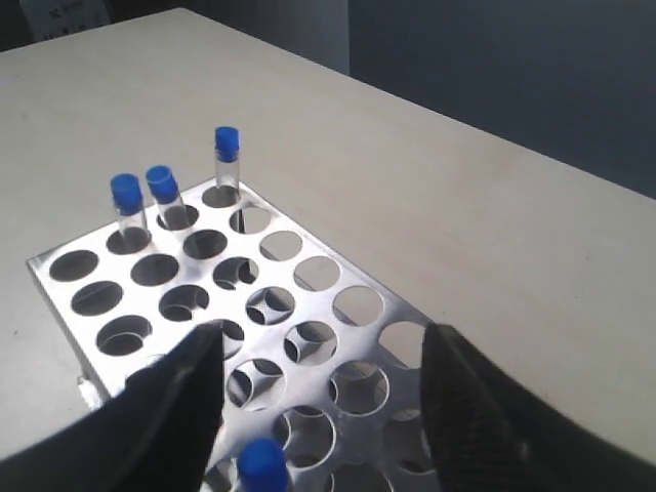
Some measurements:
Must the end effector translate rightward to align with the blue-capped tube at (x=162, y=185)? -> No.
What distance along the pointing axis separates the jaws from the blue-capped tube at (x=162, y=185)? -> Roughly 11.5 cm ahead of the tips.
